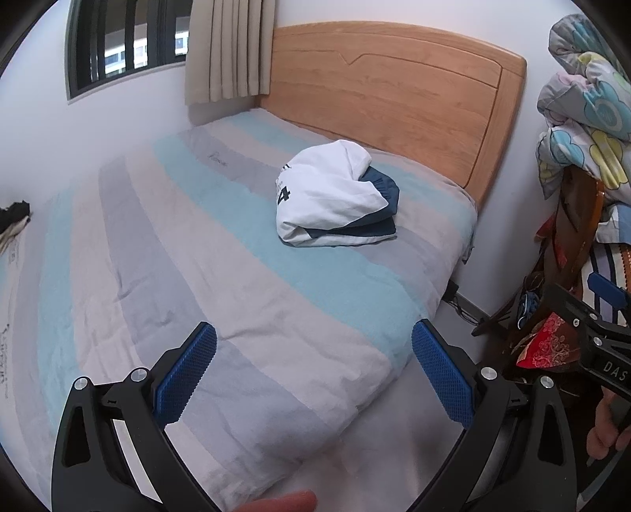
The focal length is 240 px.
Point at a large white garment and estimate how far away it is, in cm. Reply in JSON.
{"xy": [320, 194], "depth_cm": 45.9}
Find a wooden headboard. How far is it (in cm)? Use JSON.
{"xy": [432, 97], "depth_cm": 63.7}
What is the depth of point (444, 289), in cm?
51.4
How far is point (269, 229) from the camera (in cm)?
53.9
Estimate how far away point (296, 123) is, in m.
1.127
